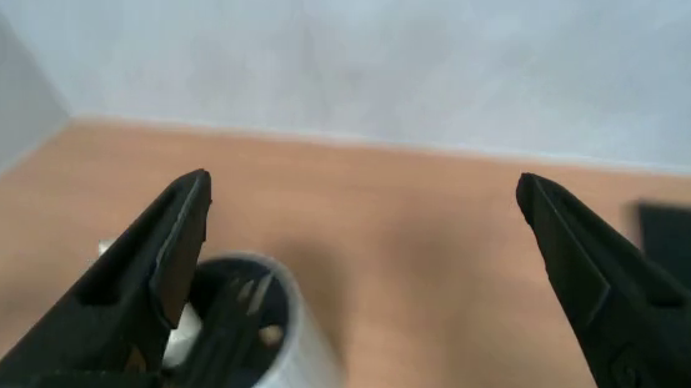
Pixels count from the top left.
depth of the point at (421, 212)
Roughly 63.5 cm.
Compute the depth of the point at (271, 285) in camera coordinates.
Roughly 35.8 cm.
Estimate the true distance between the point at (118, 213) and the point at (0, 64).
Roughly 51.0 cm.
